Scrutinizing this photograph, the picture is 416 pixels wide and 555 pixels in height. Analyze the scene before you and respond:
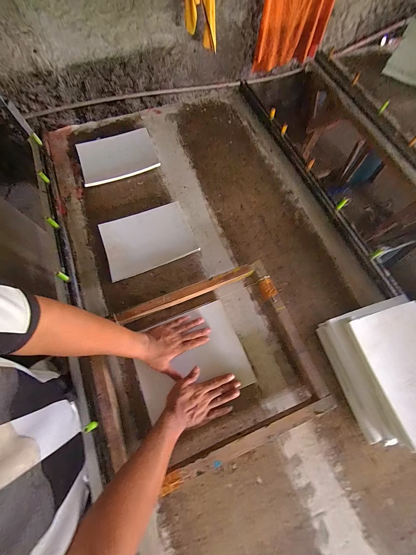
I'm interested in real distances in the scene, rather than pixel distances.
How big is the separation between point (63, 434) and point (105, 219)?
587mm

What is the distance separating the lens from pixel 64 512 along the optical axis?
29.4 centimetres

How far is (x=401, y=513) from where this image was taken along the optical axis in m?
0.474

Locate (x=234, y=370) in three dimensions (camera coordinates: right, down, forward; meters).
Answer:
(0.067, 0.236, 0.568)

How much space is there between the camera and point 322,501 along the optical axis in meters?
0.482

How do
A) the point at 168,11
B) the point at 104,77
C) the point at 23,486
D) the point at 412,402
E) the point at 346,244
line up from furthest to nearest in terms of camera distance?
the point at 104,77 → the point at 168,11 → the point at 346,244 → the point at 412,402 → the point at 23,486

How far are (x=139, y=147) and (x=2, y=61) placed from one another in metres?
0.893

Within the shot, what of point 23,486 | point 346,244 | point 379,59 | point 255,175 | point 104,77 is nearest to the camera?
point 23,486

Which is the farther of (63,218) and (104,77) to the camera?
(104,77)

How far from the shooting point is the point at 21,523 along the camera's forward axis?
0.218m

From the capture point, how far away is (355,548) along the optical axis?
45.1 cm

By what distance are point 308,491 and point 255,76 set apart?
2.084 meters

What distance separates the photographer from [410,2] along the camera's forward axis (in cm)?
132.7

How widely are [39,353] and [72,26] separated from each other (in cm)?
149.5

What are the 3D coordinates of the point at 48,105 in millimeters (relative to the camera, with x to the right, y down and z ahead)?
(-893, -960, 1247)

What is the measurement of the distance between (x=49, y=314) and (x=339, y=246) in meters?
0.753

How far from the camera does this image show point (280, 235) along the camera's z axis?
71.5 centimetres

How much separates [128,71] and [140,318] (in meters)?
1.463

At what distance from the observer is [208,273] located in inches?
26.76

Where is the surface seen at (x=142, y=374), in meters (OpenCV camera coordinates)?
(-0.167, 0.246, 0.567)

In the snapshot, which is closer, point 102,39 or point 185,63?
point 102,39

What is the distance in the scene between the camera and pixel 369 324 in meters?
0.533

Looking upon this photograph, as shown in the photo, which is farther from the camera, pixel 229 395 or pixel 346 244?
pixel 346 244
